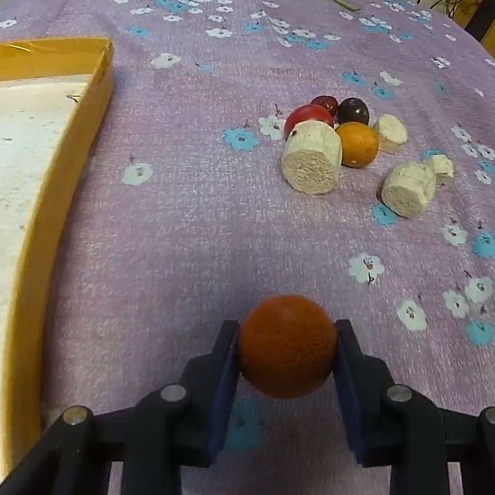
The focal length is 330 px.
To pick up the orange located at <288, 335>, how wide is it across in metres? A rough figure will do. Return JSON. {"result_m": 0.03}
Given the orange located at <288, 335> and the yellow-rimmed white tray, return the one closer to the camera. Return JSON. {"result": "orange"}
